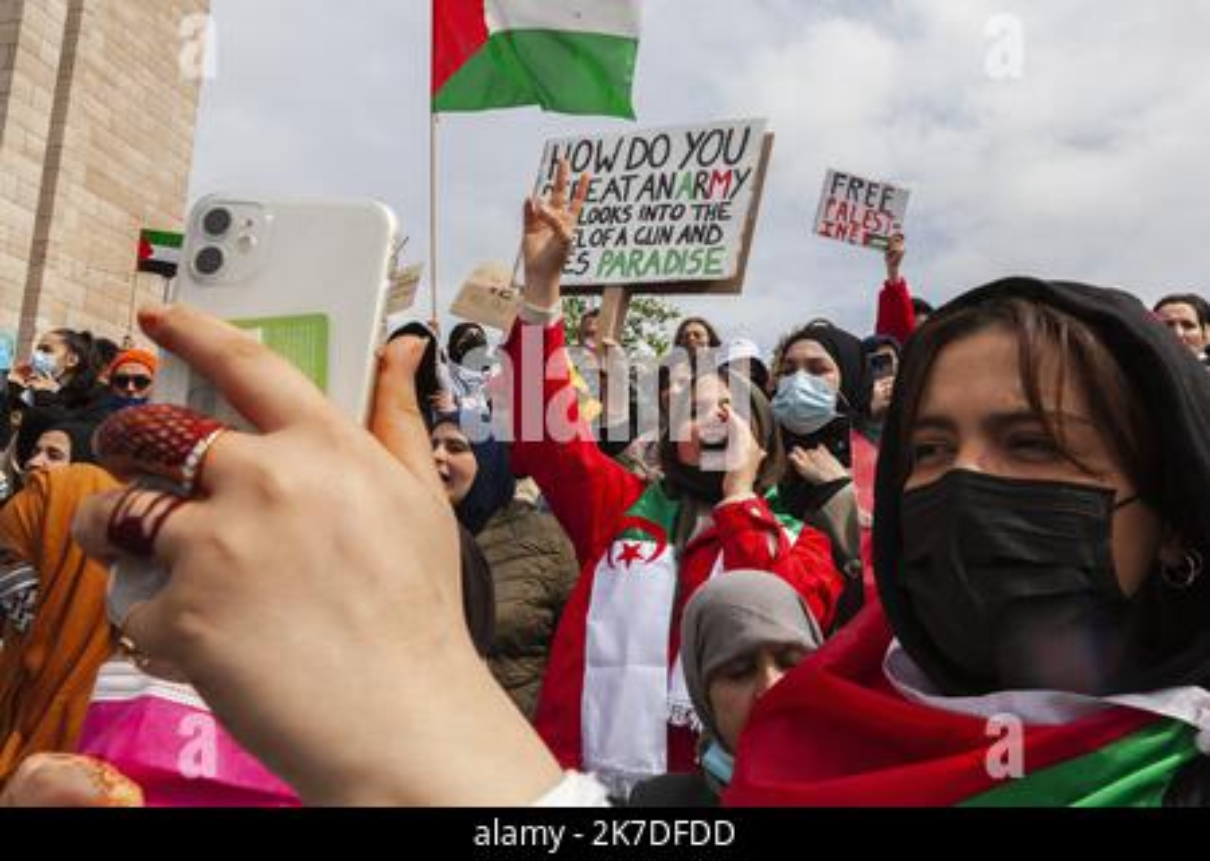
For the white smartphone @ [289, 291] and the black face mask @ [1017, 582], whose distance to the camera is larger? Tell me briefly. The black face mask.
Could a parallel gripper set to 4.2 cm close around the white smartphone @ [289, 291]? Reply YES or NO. NO
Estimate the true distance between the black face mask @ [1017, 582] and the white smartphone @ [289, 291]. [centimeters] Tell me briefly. roughly 38.2 cm
